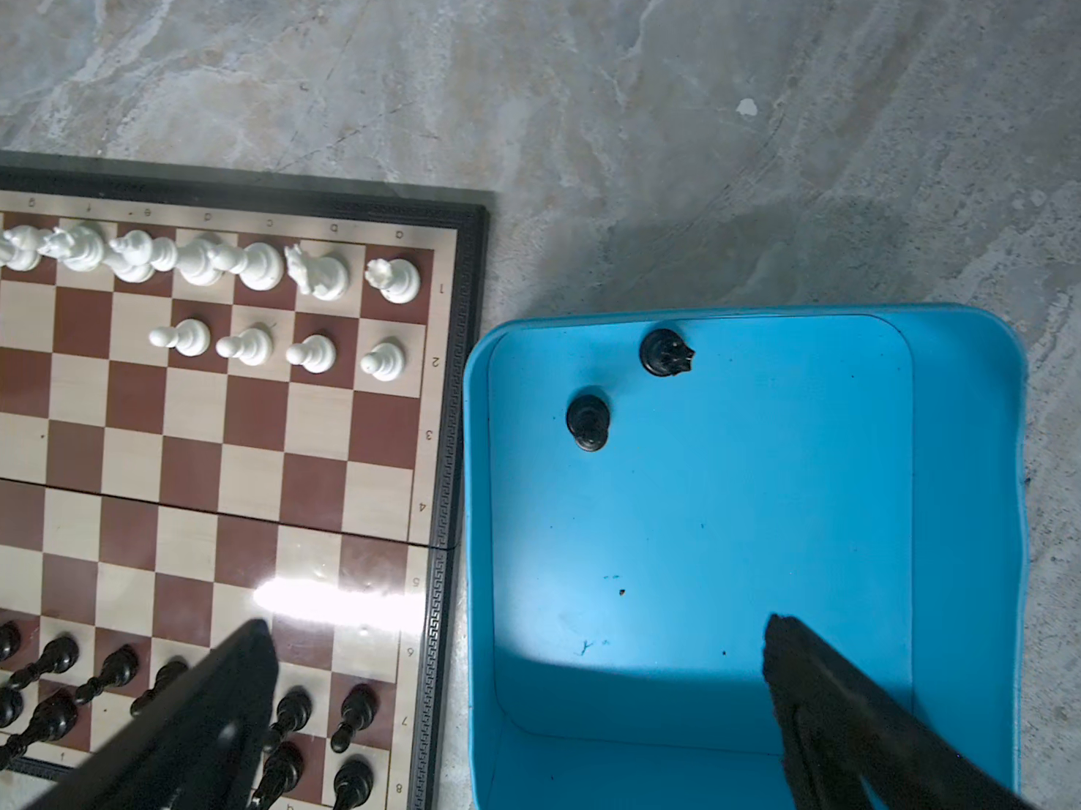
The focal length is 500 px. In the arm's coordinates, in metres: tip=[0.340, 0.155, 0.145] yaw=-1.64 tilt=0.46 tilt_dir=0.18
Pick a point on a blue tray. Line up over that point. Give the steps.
Blue tray: pixel (801, 478)
Going straight down, the gripper lands at: (547, 474)
Gap right in the picture ≈ 0.110 m
Gap up in the picture ≈ 0.000 m
Picture right, in the arm's axes = (cos(yaw), sin(yaw)) = (cos(-1.64), sin(-1.64)) = (-0.069, -0.998)
Picture up, in the arm's axes = (-sin(yaw), cos(yaw)) = (0.998, -0.069)
Move = gap right * picture right + gap up * picture up = 0.110 * (-0.069, -0.998) + 0.000 * (0.998, -0.069) = (-0.008, -0.110) m
Goal = tip + move = (0.340, 0.155) + (-0.008, -0.110) = (0.332, 0.045) m
Length of the move = sqrt((-0.008)^2 + (-0.110)^2) = 0.110 m
Lined up to begin with (within 0.02 m)? 0.110 >= 0.02, so no
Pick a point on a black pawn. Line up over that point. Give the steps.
Black pawn: pixel (362, 705)
Going straight down, the gripper lands at: (547, 474)
Gap right in the picture ≈ -0.084 m
Gap up in the picture ≈ -0.097 m
Picture right, in the arm's axes = (cos(yaw), sin(yaw)) = (cos(-1.64), sin(-1.64)) = (-0.069, -0.998)
Picture up, in the arm's axes = (-sin(yaw), cos(yaw)) = (0.998, -0.069)
Move = gap right * picture right + gap up * picture up = -0.084 * (-0.069, -0.998) + (-0.097) * (0.998, -0.069) = (-0.091, 0.091) m
Goal = tip + move = (0.340, 0.155) + (-0.091, 0.091) = (0.249, 0.246) m
Length of the move = sqrt((-0.091)^2 + 0.091^2) = 0.129 m
Lined up to begin with (within 0.02 m)? 0.129 >= 0.02, so no
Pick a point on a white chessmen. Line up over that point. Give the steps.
White chessmen: pixel (391, 274)
Going straight down, the gripper lands at: (547, 474)
Gap right in the picture ≈ -0.060 m
Gap up in the picture ≈ 0.081 m
Picture right, in the arm's axes = (cos(yaw), sin(yaw)) = (cos(-1.64), sin(-1.64)) = (-0.069, -0.998)
Picture up, in the arm's axes = (-sin(yaw), cos(yaw)) = (0.998, -0.069)
Move = gap right * picture right + gap up * picture up = -0.060 * (-0.069, -0.998) + 0.081 * (0.998, -0.069) = (0.085, 0.054) m
Goal = tip + move = (0.340, 0.155) + (0.085, 0.054) = (0.425, 0.209) m
Length of the move = sqrt(0.085^2 + 0.054^2) = 0.101 m
Lined up to begin with (within 0.02 m)? 0.101 >= 0.02, so no
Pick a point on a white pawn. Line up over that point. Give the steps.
White pawn: pixel (186, 336)
Going straight down, the gripper lands at: (547, 474)
Gap right in the picture ≈ -0.163 m
Gap up in the picture ≈ 0.060 m
Picture right, in the arm's axes = (cos(yaw), sin(yaw)) = (cos(-1.64), sin(-1.64)) = (-0.069, -0.998)
Picture up, in the arm's axes = (-sin(yaw), cos(yaw)) = (0.998, -0.069)
Move = gap right * picture right + gap up * picture up = -0.163 * (-0.069, -0.998) + 0.060 * (0.998, -0.069) = (0.071, 0.159) m
Goal = tip + move = (0.340, 0.155) + (0.071, 0.159) = (0.411, 0.314) m
Length of the move = sqrt(0.071^2 + 0.159^2) = 0.174 m
Lined up to begin with (within 0.02 m)? 0.174 >= 0.02, so no
